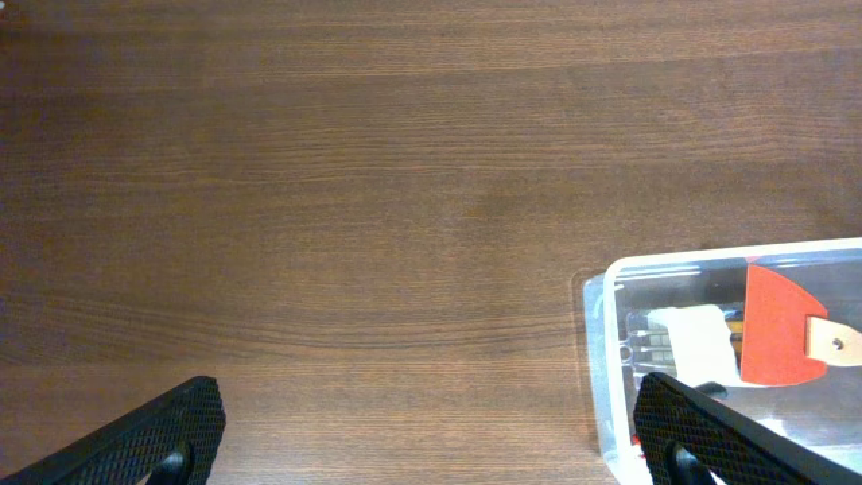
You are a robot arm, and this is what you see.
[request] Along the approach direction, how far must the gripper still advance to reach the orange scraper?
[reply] 21.1 centimetres.
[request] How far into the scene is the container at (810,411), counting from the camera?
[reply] 37.5 centimetres.
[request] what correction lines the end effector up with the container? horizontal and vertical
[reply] Right 32.7 centimetres, down 22.3 centimetres.
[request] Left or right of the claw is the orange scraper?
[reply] Right.
